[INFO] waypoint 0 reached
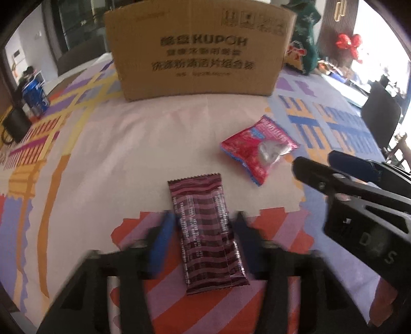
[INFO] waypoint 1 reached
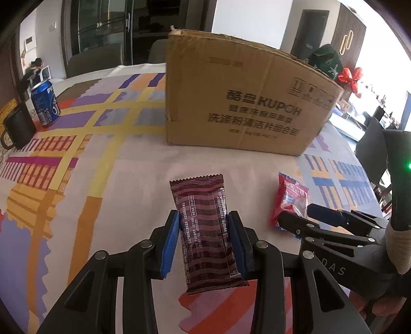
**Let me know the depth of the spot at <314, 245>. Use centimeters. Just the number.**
7.9

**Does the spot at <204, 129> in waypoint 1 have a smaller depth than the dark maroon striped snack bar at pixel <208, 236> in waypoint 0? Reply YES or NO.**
NO

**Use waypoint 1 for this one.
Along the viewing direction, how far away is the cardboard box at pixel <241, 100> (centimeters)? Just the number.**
15.8

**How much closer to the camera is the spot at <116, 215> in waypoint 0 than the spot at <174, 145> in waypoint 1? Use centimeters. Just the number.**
9.5

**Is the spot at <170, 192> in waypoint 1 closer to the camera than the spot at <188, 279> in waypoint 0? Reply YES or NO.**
NO

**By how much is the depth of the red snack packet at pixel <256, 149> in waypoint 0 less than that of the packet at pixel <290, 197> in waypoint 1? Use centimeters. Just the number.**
2.8

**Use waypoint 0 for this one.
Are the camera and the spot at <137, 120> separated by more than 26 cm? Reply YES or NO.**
NO

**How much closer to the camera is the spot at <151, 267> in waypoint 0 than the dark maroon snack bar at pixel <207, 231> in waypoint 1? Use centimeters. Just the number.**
4.4

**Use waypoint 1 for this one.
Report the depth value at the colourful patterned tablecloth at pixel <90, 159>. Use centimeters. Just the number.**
18.3

